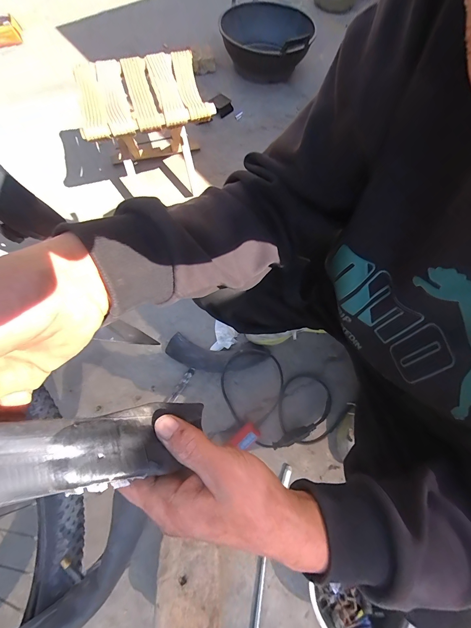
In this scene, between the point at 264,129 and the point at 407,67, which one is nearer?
the point at 407,67

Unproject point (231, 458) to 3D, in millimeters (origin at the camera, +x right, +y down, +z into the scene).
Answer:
(-3, 95, 188)

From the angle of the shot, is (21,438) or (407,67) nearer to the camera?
(21,438)

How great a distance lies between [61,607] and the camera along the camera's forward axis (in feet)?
1.052

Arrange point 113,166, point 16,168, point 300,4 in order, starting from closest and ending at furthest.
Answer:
point 113,166
point 16,168
point 300,4

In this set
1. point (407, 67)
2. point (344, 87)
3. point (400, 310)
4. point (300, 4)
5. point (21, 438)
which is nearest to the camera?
point (21, 438)

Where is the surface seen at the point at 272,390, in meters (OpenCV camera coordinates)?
(0.091, 0.190, 0.712)

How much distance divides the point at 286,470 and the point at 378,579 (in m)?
0.464

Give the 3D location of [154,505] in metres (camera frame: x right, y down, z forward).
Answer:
(-0.052, 0.122, 0.183)

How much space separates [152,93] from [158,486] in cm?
83.7

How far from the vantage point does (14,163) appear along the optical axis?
1236 millimetres

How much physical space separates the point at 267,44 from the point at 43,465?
144.9 cm

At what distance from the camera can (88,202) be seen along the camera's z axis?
0.908 m

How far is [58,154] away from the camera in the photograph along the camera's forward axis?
1353 millimetres

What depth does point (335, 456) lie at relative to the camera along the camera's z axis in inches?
25.71

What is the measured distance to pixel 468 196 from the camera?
0.194 m

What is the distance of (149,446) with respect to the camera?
200mm

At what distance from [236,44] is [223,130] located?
36.1 cm

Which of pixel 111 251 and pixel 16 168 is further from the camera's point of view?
pixel 16 168

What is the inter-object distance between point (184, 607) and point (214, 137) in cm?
125.2

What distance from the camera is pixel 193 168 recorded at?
906 millimetres

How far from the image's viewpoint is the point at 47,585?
36.3cm

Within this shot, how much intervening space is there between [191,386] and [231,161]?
80.9cm
